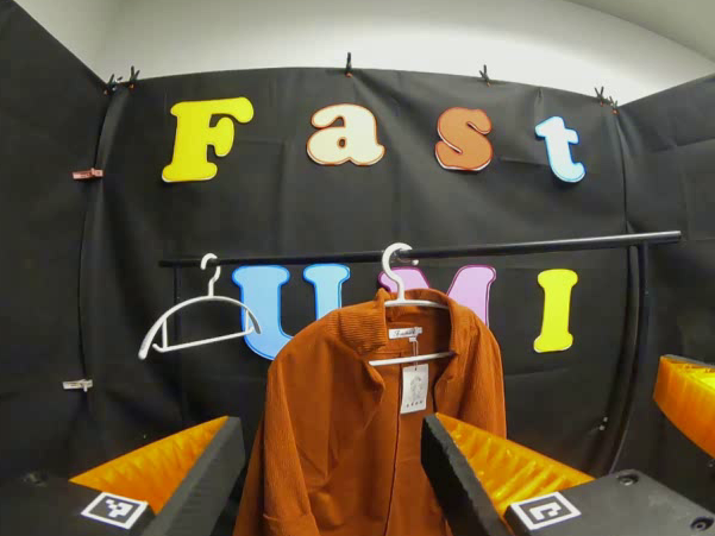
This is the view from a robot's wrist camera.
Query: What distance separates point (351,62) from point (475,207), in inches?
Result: 28.8
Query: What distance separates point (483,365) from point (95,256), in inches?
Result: 43.7
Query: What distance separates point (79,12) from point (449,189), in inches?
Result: 85.7
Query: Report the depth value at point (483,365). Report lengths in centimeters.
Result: 57.3
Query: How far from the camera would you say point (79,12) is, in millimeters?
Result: 1147
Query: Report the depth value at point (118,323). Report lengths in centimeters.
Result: 100.4
